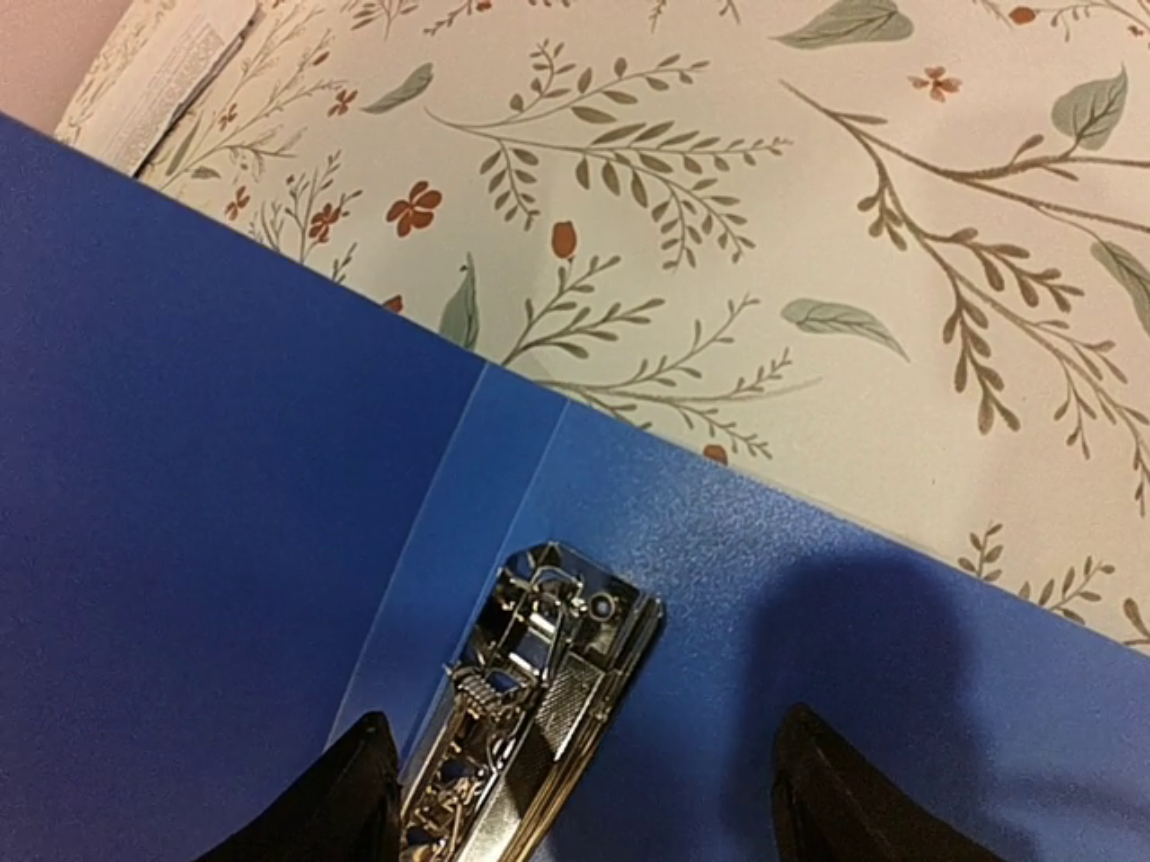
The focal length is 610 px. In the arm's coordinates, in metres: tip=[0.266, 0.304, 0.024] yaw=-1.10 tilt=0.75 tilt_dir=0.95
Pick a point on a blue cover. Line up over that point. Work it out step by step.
Blue cover: pixel (261, 519)
Where the gripper would land: (612, 724)
Offset right in the picture ≈ -0.053 m
Offset up in the picture ≈ 0.038 m
Picture right, in the arm's axes = (cos(yaw), sin(yaw)) = (cos(-1.10), sin(-1.10)) = (0.454, -0.891)
Picture up, in the arm's axes = (-sin(yaw), cos(yaw)) = (0.891, 0.454)
Move = offset right × picture right + offset up × picture up = -0.053 × (0.454, -0.891) + 0.038 × (0.891, 0.454) = (0.010, 0.064) m
Goal = tip + move = (0.266, 0.304) + (0.010, 0.064) = (0.276, 0.368) m
Distance to move = √(0.010² + 0.064²) = 0.065 m
Lined up already (within 0.02 m)? 0.065 ≥ 0.02, so no
